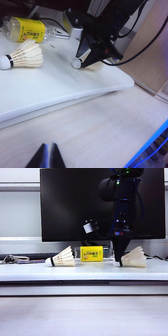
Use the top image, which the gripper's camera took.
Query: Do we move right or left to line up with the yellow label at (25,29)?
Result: left
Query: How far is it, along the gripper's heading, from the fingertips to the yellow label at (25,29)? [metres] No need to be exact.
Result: 0.38m
